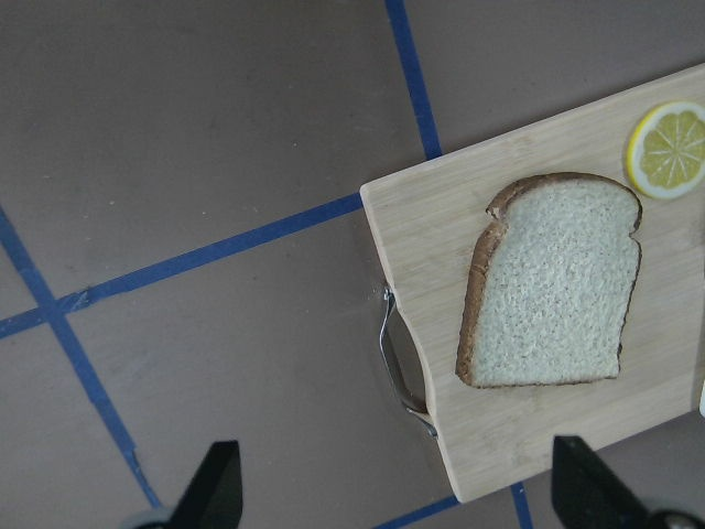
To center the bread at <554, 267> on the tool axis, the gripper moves 107 millimeters right and 40 millimeters up.
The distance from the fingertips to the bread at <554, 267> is 190 millimeters.
